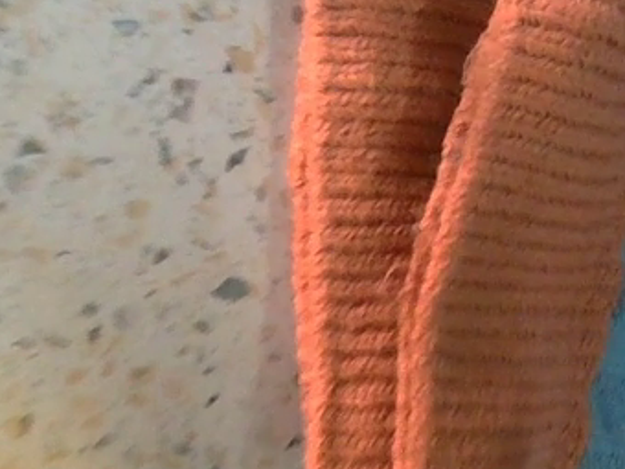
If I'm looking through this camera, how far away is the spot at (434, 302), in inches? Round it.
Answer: About 4 in.
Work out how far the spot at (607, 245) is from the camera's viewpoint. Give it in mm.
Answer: About 108 mm.
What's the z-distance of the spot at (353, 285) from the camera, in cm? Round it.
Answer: About 10 cm.
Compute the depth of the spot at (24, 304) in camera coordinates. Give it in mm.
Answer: About 100 mm.
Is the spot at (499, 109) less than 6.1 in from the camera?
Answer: Yes.
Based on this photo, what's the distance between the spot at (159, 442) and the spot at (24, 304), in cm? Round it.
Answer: About 3 cm.
